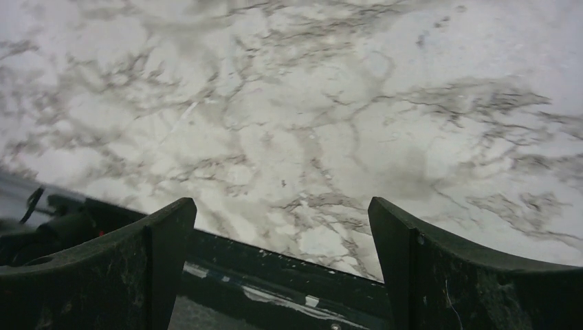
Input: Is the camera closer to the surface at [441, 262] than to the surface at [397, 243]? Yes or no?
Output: Yes
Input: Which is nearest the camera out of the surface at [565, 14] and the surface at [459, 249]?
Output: The surface at [459, 249]
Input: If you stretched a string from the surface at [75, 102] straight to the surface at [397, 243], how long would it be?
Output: Around 50 cm
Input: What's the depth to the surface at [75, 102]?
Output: Around 44 cm
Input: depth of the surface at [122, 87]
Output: Around 39 cm
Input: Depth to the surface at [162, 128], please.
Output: Around 39 cm
